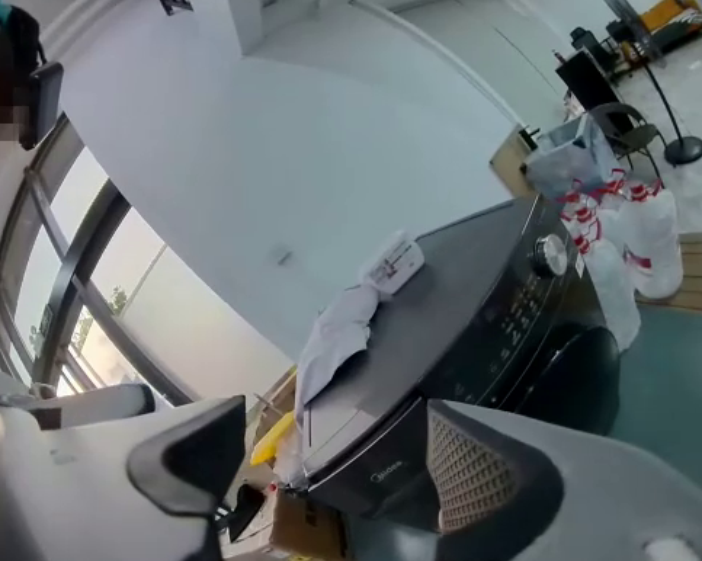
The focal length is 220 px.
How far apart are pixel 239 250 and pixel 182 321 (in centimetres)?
76.6

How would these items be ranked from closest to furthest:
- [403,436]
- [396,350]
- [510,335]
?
[403,436], [510,335], [396,350]

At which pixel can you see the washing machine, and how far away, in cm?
[506, 310], 25.8 cm

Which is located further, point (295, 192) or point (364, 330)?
point (295, 192)

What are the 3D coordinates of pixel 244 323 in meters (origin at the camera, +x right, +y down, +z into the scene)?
(-0.689, 0.276, 1.316)

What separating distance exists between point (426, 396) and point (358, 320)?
0.26 meters

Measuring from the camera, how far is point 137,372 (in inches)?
43.73

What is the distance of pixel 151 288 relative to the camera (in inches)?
47.18

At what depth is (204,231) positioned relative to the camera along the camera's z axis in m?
0.98

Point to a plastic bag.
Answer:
[615,228]

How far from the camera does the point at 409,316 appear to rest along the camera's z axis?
1.289 ft

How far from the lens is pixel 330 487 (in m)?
0.21

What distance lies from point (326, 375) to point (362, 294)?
0.22m

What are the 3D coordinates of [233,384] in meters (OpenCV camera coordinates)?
(-0.820, 0.729, 1.320)

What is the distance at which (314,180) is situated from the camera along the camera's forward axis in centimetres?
106.3

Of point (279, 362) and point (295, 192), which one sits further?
point (279, 362)

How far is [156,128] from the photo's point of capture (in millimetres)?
908

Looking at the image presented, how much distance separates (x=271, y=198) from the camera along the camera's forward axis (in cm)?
103.1

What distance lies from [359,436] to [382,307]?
12.68 inches
